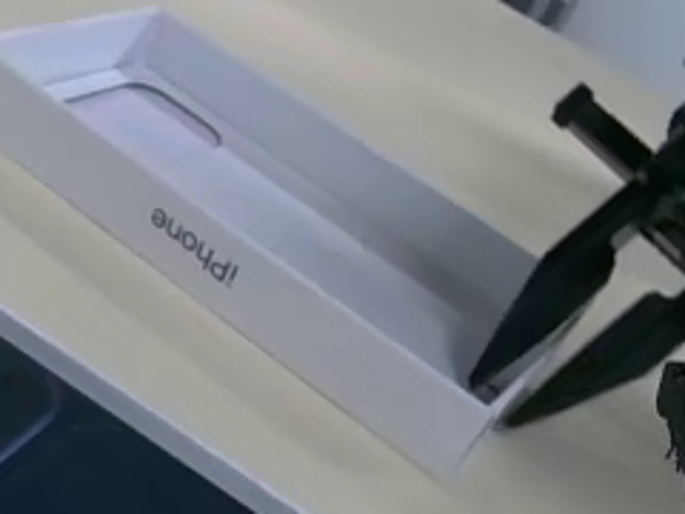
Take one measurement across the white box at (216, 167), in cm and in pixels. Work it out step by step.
Actual size: about 17.6 cm
Edges: (34, 30), (521, 395)
Size in pixels = sqrt((521 - 34)^2 + (395 - 30)^2) = 609 px
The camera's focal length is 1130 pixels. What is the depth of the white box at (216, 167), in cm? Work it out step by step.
Distance from the camera = focal length * actual size / size in pixels = 1130 * 17.6 / 609 = 32.7 cm
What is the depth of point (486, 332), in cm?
34.2
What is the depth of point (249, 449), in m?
0.261
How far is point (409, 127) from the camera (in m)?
0.458
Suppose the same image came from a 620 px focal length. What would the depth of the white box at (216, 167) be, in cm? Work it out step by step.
Distance from the camera = focal length * actual size / size in pixels = 620 * 17.6 / 609 = 17.9 cm
